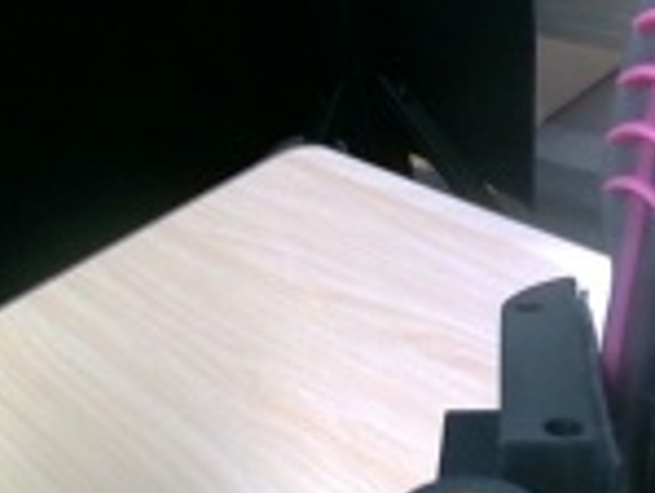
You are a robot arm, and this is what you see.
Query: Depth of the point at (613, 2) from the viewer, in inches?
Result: 65.4
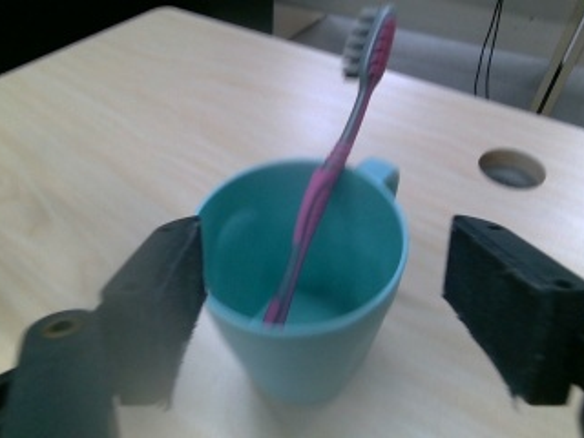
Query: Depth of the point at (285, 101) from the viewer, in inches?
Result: 16.0
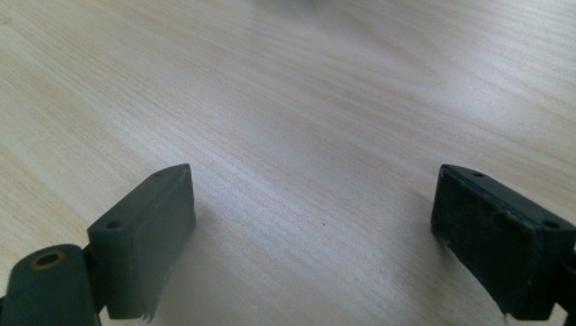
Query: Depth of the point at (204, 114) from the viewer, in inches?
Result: 4.9
